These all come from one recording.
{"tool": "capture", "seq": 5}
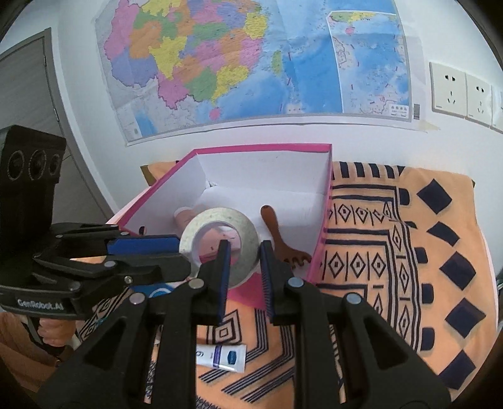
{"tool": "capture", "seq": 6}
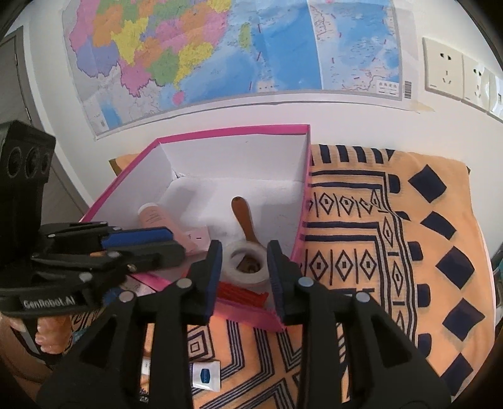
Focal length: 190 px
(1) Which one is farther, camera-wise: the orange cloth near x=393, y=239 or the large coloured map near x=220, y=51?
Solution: large coloured map
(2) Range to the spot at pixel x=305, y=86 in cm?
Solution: 24.7
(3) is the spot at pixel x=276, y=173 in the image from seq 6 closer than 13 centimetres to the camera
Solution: No.
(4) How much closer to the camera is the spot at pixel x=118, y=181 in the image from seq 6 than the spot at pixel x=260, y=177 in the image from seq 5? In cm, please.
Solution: 11.3
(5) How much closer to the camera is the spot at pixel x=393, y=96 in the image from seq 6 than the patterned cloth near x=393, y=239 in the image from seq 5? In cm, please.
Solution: 3.5
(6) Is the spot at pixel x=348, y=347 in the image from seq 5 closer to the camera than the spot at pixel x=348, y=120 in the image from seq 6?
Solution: Yes.
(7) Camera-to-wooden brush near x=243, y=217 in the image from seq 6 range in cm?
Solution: 27.5
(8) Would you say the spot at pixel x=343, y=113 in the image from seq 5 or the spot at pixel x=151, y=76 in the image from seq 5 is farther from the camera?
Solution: spot at pixel x=151, y=76 in the image from seq 5
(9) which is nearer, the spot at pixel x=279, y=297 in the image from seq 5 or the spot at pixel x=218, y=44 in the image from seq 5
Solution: spot at pixel x=279, y=297 in the image from seq 5
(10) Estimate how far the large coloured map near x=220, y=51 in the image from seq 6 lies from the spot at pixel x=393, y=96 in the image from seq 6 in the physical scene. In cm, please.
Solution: 28.2
